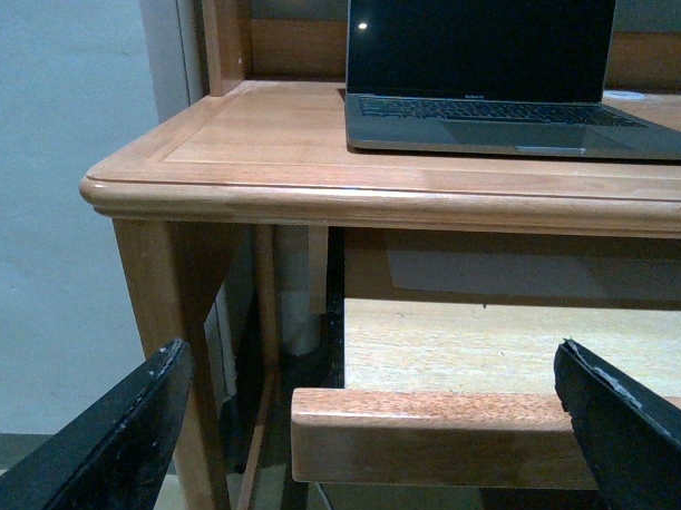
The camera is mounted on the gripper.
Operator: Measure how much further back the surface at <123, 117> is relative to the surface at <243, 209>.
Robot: about 25.4 cm
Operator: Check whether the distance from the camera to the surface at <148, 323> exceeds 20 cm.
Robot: yep
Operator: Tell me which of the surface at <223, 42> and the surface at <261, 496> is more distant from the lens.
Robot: the surface at <261, 496>
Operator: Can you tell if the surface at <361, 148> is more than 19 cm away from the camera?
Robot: yep
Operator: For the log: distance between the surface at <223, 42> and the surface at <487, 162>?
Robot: about 36.7 cm
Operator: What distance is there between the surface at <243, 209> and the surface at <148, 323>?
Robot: about 13.4 cm
